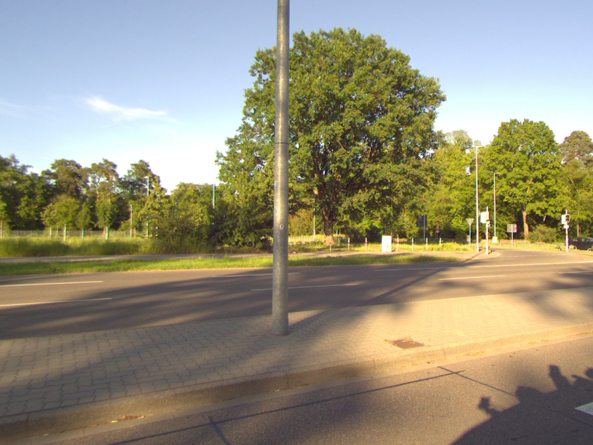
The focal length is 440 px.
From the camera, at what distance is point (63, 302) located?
829 cm

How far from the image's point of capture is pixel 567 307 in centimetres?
726

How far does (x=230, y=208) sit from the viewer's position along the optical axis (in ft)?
88.1

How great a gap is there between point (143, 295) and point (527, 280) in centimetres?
992

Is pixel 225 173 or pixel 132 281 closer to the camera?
pixel 132 281

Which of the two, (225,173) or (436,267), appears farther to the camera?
(225,173)

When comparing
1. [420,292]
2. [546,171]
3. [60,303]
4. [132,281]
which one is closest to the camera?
[60,303]

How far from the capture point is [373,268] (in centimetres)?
1550

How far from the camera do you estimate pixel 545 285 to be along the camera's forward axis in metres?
10.8

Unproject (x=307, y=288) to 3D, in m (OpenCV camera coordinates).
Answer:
(0.27, 1.44, 10.09)

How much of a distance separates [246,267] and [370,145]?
27.2 meters

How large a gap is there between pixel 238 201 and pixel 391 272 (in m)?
17.0

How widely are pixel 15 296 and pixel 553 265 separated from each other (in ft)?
58.6

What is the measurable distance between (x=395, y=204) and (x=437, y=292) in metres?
40.2

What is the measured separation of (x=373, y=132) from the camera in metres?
37.7

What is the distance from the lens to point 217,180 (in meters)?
41.7

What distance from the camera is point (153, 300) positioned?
851 cm

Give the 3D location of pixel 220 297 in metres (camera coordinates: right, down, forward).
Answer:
(-1.46, 1.40, 8.71)

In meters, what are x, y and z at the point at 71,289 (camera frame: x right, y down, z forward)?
(-4.86, 1.39, 9.98)

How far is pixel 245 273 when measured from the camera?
1357 centimetres

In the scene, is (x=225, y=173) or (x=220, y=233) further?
(x=225, y=173)

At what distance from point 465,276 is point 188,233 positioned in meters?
18.3

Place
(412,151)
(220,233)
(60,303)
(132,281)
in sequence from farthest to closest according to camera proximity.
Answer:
(412,151) → (220,233) → (132,281) → (60,303)
